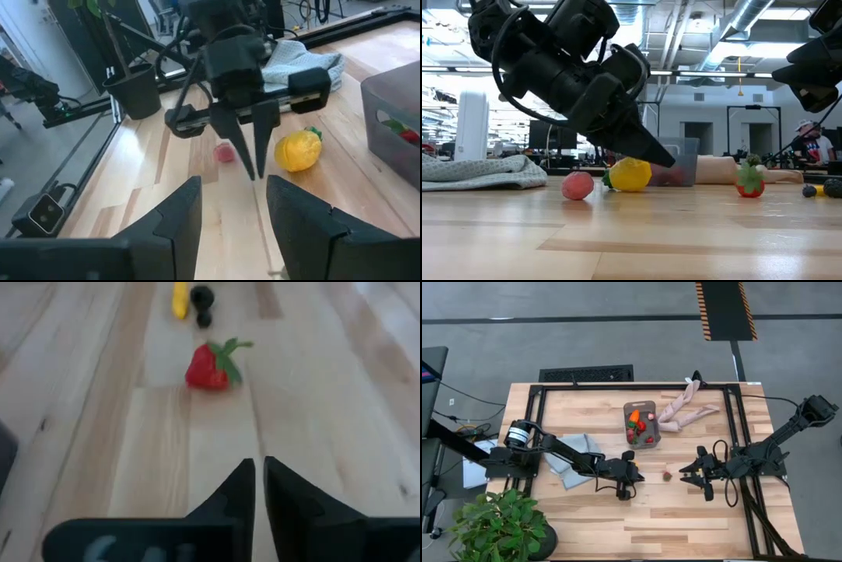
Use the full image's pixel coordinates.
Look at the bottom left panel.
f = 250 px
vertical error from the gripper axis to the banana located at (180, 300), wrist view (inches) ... up 3.4
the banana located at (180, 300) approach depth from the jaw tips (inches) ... 7.1
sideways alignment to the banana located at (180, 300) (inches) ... left 2.5
